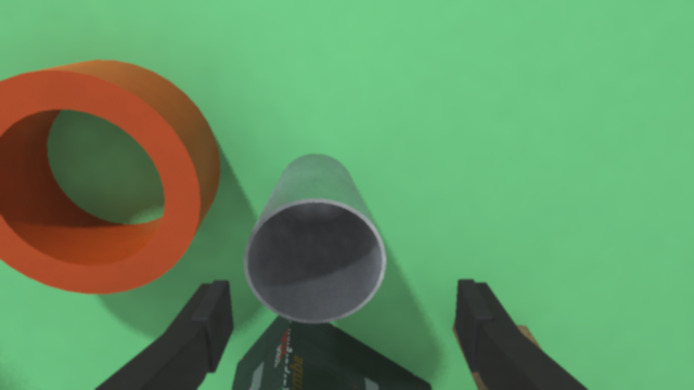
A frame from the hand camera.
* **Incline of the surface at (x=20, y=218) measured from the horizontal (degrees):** 90 degrees
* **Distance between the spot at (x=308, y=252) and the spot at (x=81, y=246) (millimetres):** 116 mm
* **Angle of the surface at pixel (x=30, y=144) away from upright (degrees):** 0 degrees
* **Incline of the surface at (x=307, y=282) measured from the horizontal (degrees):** 85 degrees
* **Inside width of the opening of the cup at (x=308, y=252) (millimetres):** 54 mm
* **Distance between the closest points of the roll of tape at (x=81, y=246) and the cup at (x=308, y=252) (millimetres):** 29 mm
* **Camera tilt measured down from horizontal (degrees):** 68 degrees
